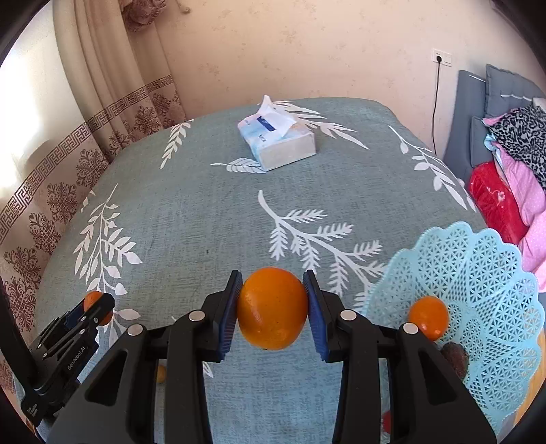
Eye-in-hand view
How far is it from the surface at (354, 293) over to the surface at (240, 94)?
1086 millimeters

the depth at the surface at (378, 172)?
274 millimeters

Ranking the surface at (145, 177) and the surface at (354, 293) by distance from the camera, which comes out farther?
The surface at (145, 177)

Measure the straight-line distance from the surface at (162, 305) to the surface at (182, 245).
83 millimeters

